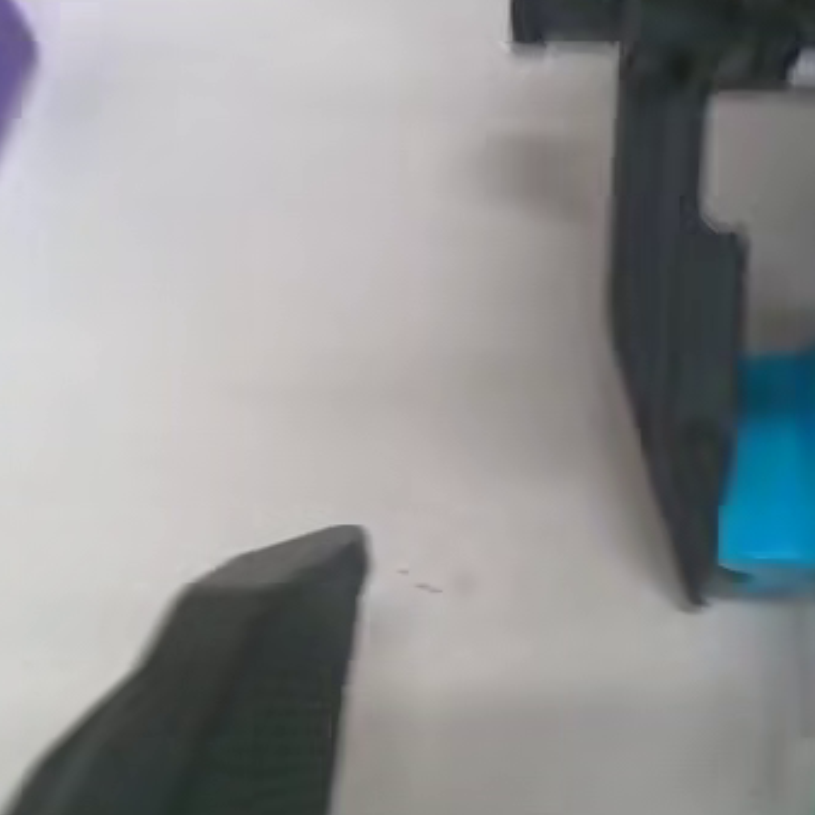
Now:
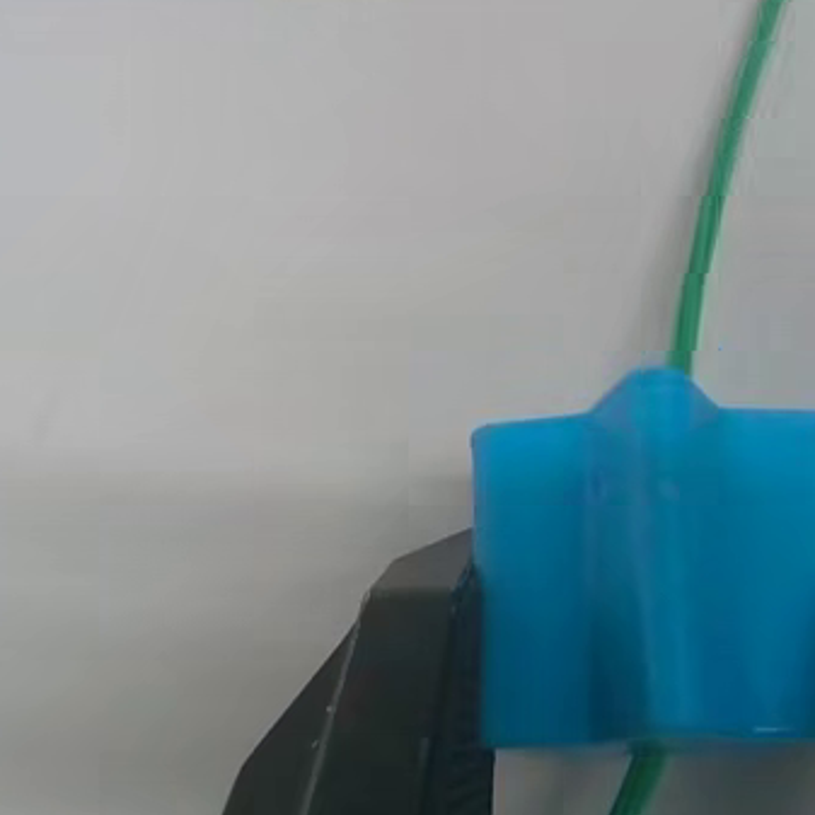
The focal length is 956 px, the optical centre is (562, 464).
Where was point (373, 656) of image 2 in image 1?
on the gripper
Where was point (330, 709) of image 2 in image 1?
on the gripper
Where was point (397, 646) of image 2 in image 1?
on the gripper
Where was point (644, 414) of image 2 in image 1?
moved
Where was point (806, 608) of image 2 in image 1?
moved
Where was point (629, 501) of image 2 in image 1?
moved
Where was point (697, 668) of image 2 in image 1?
moved
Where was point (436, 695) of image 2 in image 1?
on the gripper
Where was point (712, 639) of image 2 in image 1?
moved
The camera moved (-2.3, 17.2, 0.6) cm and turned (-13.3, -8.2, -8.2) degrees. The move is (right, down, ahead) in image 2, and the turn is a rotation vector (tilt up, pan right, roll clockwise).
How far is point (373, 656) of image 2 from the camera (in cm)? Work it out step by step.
Match in image 1: it moves with the camera, so can't triangulate
Depth ≈ 7.0 cm
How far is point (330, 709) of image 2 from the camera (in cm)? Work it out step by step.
Match in image 1: it moves with the camera, so can't triangulate
Depth ≈ 6.7 cm
